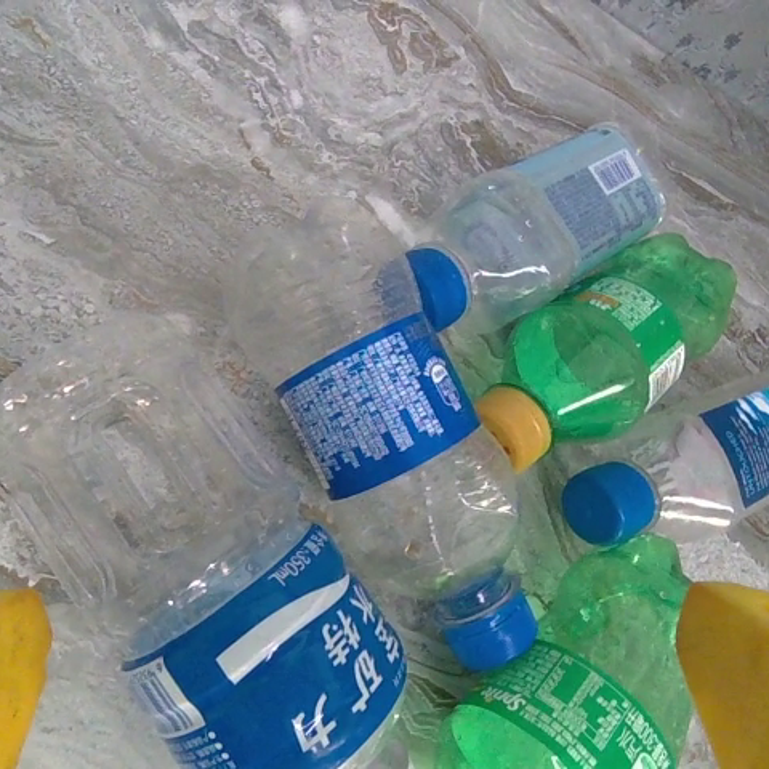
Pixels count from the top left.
If crop_x is updated from the dark blue label near column 290, row 673's center x to the green bottle near column 601, row 353's center x, does the crop move toward the left or right?
right
Counting pixel columns from the left edge, does the dark blue label near column 290, row 673 sit in a lower-numbered column than the green bottle near column 601, row 353?
yes
Consider two claims. First: the green printed label near column 648, row 319 is farther from the lens than the dark blue label near column 290, row 673. Second: the dark blue label near column 290, row 673 is farther from the lens than the green printed label near column 648, row 319. Which one is correct, the second claim or the first claim?
the first claim
